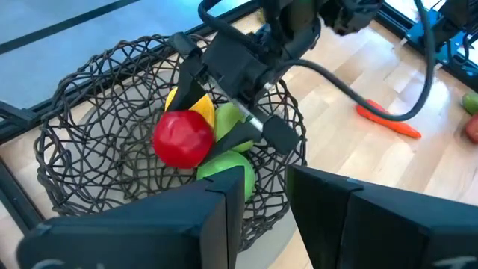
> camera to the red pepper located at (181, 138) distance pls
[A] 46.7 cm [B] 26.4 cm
B
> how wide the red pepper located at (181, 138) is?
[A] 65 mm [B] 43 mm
A
